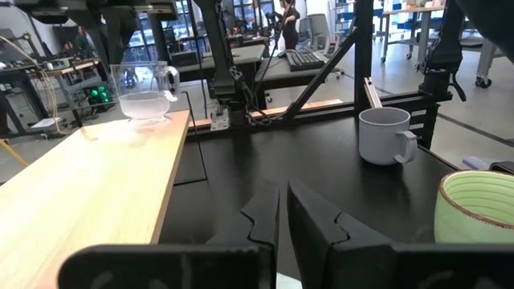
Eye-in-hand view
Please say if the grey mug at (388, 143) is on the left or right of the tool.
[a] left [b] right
[b] right

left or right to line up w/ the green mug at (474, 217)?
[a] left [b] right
[b] right

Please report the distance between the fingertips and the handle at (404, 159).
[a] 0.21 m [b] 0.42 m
[b] 0.42 m

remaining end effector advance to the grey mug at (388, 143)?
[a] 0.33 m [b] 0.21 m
[a] 0.33 m

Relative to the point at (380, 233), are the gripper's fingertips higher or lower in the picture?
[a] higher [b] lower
[a] higher

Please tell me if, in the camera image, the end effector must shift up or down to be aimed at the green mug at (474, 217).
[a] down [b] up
[a] down

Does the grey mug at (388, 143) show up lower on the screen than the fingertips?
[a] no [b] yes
[a] no

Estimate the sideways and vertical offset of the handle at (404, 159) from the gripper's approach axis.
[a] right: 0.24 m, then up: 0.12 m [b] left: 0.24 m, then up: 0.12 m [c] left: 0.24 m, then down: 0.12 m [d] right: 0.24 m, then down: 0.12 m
[d] right: 0.24 m, then down: 0.12 m

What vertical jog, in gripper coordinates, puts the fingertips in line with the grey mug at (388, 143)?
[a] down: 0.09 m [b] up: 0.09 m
[a] down: 0.09 m

